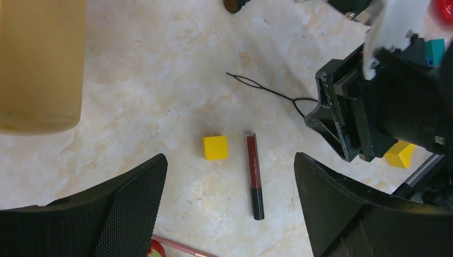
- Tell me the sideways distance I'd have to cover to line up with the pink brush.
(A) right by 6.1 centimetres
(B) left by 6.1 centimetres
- B
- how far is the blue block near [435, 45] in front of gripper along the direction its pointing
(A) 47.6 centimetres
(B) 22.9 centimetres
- B
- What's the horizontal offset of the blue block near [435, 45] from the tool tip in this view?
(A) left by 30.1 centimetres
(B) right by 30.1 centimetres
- B
